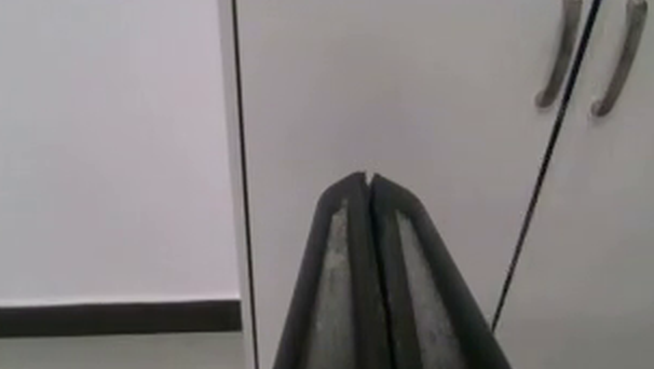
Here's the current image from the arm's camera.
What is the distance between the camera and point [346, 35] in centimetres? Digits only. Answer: 47.9
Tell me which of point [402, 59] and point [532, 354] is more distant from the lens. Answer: point [532, 354]
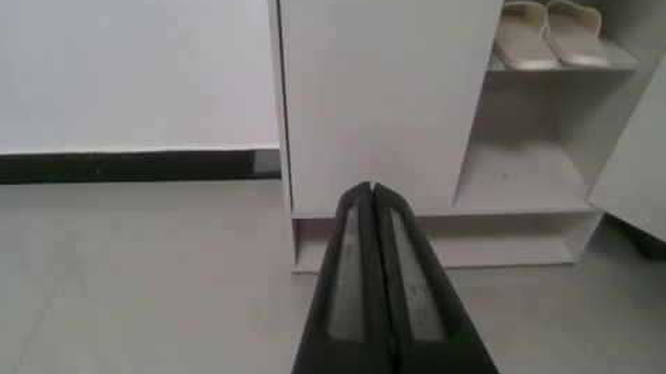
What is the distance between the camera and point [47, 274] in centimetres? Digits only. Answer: 79.6
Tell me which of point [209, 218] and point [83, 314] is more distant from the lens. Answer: point [209, 218]
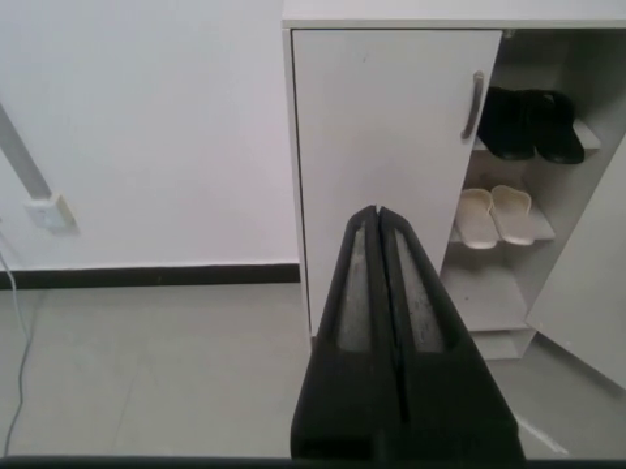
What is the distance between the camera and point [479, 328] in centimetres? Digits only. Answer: 90.5
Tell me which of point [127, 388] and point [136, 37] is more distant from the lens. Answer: point [127, 388]
